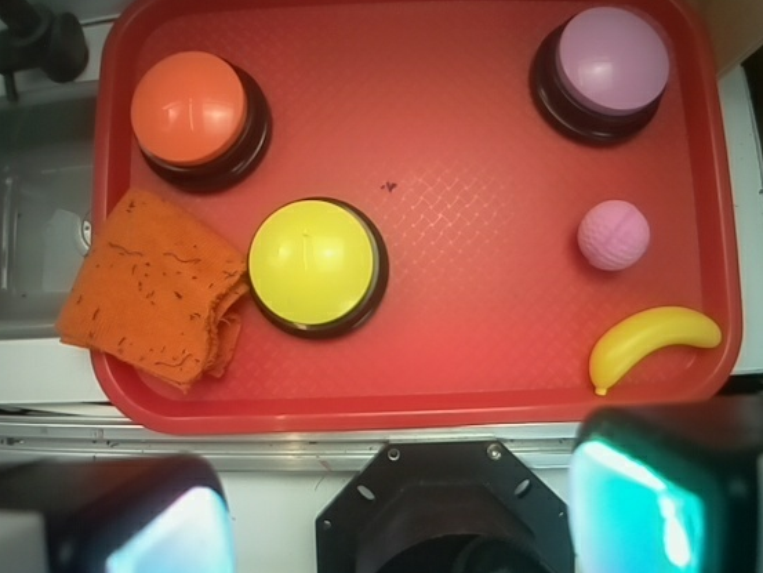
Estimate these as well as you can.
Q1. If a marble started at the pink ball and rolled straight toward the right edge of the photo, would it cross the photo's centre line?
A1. no

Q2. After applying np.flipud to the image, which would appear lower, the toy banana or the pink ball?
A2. the pink ball

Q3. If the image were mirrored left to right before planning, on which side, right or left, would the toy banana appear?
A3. left

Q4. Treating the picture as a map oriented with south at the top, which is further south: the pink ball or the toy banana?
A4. the pink ball

